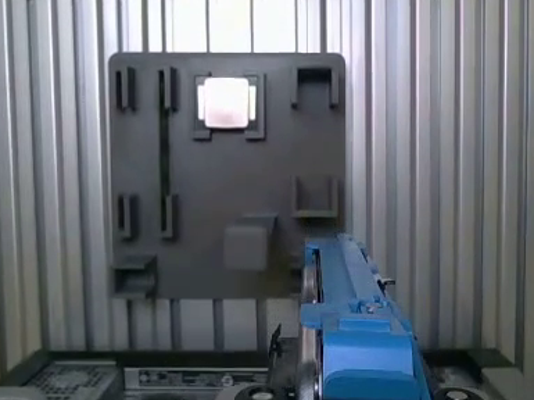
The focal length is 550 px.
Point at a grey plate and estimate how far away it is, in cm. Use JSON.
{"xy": [225, 179], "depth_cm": 48.5}
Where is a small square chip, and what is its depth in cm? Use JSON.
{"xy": [226, 103], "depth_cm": 47.3}
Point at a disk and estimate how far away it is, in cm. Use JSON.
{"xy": [359, 367], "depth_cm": 11.3}
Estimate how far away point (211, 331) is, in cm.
49.9
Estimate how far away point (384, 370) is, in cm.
11.2
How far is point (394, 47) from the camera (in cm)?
49.6
